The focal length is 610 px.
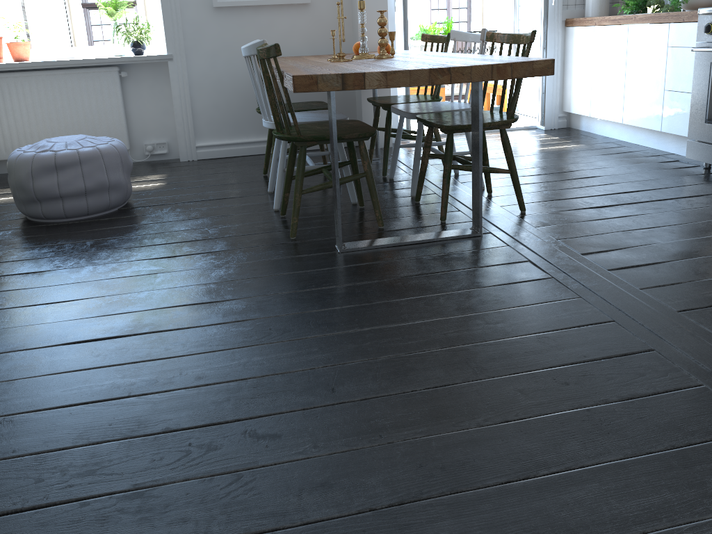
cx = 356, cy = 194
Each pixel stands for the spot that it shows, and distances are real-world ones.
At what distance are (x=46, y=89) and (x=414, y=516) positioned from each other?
13.3 feet

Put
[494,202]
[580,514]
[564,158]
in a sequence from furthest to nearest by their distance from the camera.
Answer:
[564,158] → [494,202] → [580,514]

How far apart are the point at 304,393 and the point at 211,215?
1.73 m

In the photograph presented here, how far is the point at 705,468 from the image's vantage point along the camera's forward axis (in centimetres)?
119

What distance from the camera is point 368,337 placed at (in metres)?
1.77

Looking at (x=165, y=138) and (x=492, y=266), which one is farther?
(x=165, y=138)

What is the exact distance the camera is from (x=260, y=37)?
4.43 meters

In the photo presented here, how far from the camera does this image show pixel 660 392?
1.44 meters

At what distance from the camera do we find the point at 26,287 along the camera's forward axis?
2272 millimetres

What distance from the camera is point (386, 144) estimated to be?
12.1 feet

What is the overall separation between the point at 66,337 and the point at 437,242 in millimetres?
1408

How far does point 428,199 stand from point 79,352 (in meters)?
1.88

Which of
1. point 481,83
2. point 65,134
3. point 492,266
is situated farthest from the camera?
point 65,134

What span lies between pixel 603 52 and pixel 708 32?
3.98 feet

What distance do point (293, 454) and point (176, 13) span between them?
3.64 m

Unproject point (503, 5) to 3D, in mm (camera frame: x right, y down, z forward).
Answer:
(3180, -4067, 13240)

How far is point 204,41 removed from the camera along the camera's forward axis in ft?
14.3

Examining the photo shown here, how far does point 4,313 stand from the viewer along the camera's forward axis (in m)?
2.05

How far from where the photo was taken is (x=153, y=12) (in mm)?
4683

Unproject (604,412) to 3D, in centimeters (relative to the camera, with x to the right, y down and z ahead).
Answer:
(56, 49, 137)

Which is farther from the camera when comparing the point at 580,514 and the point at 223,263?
the point at 223,263

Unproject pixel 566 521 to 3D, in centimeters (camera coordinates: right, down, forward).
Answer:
(37, 58, 108)

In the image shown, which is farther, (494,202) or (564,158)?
(564,158)
